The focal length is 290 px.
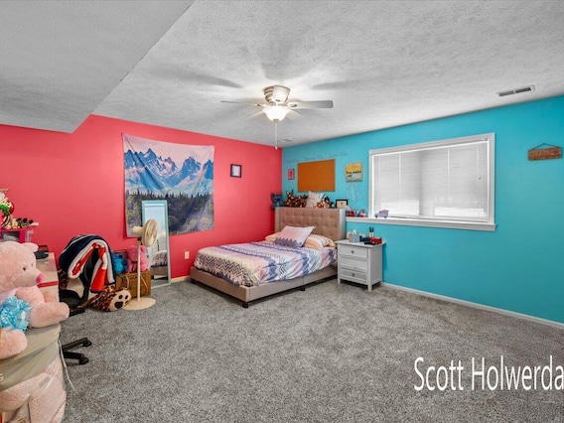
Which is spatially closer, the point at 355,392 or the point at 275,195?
the point at 355,392

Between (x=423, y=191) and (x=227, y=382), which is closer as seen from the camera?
(x=227, y=382)

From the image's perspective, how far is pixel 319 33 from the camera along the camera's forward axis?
73.8 inches

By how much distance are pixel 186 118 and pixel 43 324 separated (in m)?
2.91

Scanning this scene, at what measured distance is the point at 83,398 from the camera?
184cm

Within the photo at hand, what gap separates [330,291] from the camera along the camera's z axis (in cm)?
417

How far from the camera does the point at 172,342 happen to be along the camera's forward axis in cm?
260

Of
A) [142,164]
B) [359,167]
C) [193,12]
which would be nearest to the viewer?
[193,12]

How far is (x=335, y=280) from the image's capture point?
471 cm

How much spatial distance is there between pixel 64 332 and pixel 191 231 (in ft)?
7.10

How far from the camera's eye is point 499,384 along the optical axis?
7.03ft

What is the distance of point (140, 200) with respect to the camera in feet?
13.2

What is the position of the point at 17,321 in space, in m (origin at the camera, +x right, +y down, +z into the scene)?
(-1.42, 0.59, 1.48)

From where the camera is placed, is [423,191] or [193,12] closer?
[193,12]

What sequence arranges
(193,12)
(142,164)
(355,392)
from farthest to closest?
(142,164), (355,392), (193,12)

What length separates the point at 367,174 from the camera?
15.3ft

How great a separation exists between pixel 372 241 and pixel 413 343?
1857 mm

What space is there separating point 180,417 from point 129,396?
17.0 inches

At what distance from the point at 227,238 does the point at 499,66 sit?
13.9 feet

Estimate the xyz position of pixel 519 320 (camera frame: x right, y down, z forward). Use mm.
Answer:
(2613, 1197, 3286)

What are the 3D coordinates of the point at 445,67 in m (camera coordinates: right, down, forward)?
(1.33, -1.18, 2.41)

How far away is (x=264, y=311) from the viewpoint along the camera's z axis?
11.1 feet

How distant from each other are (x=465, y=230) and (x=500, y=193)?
0.58 metres
